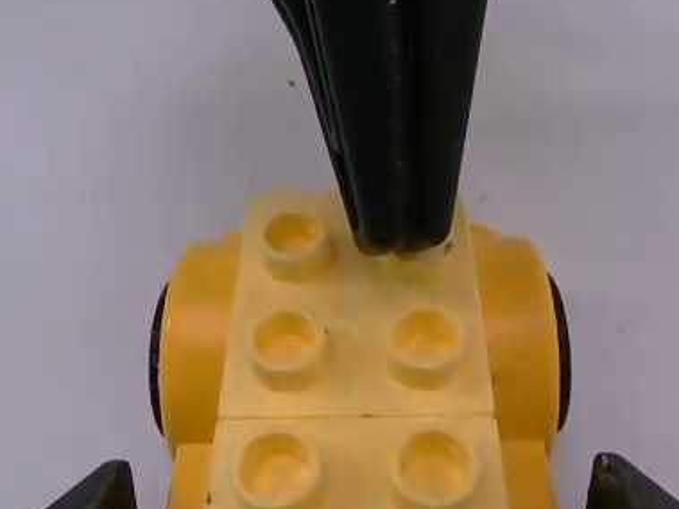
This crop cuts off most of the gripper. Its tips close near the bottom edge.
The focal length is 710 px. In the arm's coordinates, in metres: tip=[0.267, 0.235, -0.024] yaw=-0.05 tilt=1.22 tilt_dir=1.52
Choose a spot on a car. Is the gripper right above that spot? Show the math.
Car: pixel (206, 334)
Spot straight below the gripper: (365, 499)
Error right in the image ≈ -0.021 m
Error up in the image ≈ 0.017 m
Image right, in the arm's axes = (cos(yaw), sin(yaw)) = (cos(-0.05), sin(-0.05)) = (0.999, -0.050)
Image up, in the arm's axes = (-sin(yaw), cos(yaw)) = (0.050, 0.999)
Move = error right * image right + error up * image up = -0.021 * (0.999, -0.050) + 0.017 * (0.050, 0.999) = (-0.020, 0.018) m
New position = tip + move = (0.267, 0.235) + (-0.020, 0.018) = (0.247, 0.253) m
Length of the move = sqrt((-0.020)^2 + 0.018^2) = 0.027 m
Lined up (within 0.02 m)? 0.027 >= 0.02, so no
